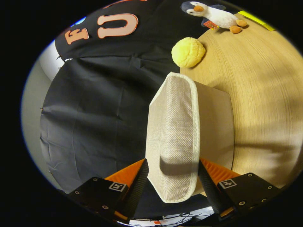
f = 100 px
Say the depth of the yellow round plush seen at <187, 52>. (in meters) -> Looks like 0.337 meters.
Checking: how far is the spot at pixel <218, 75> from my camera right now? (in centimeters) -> I'd estimate 27.4 centimeters.
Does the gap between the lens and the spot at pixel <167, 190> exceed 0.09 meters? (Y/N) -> Y
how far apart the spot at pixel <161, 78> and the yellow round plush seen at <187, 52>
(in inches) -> Straight line: 21.3 inches.
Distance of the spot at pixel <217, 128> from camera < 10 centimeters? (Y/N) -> N
